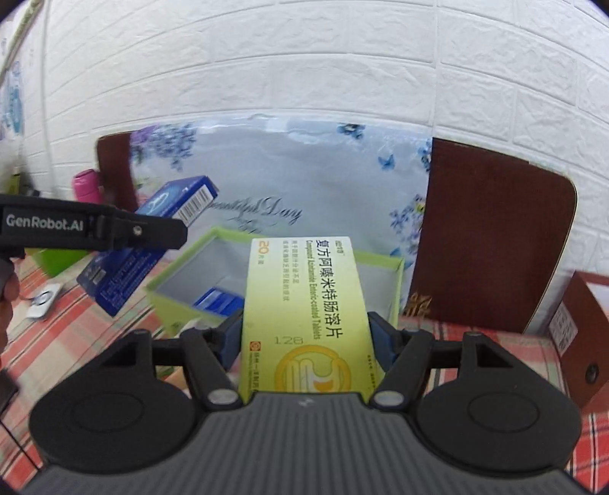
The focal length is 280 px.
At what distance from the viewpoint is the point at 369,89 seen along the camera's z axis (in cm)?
29.0

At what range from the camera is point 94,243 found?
0.084 metres

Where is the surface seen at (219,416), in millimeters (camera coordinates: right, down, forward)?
(-18, 35, 49)

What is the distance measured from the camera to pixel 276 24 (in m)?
0.279

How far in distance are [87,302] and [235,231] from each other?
1.000 ft

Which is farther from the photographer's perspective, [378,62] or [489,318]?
[489,318]

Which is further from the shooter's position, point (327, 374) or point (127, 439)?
point (327, 374)

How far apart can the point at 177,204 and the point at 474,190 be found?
0.300 m

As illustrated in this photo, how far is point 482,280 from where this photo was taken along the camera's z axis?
320 mm

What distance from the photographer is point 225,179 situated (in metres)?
0.384

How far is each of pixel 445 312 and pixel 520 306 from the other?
0.119 metres

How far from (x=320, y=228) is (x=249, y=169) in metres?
0.123

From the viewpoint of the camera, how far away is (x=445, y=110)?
270mm

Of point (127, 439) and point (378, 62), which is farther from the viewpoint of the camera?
point (378, 62)

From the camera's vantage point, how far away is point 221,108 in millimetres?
361

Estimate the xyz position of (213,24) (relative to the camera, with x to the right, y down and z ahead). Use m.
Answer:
(-0.132, -0.319, 0.299)

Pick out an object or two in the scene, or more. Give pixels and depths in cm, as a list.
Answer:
- pale yellow-green tablet box [305, 297]: 13.8 cm
- brown board [487, 236]: 29.5 cm
- pink bottle [88, 187]: 44.4 cm

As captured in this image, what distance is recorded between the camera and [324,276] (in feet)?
0.485
